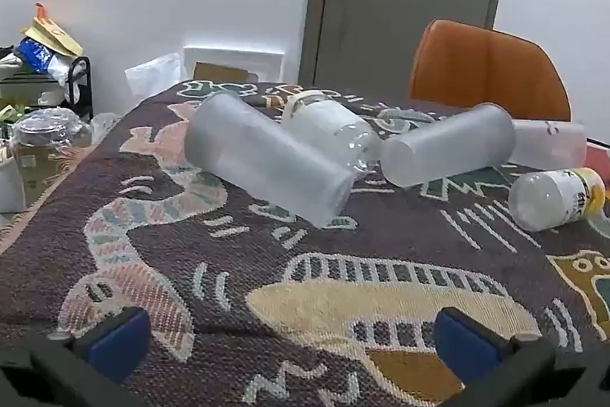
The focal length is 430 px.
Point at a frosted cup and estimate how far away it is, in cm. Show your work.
Pixel: (232, 140)
Endpoints: (191, 118), (347, 199)
Size in pixels = sqrt((347 - 191)**2 + (199 - 118)**2) = 176 px
Physical size ~ 16.0 cm
Depth = focal length * physical size / size in pixels = 430 * 16.0 / 176 = 39.1 cm
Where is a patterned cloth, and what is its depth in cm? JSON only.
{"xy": [280, 321], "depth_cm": 27.7}
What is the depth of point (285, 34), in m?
1.807
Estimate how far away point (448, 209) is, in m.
0.434
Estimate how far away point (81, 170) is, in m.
0.418
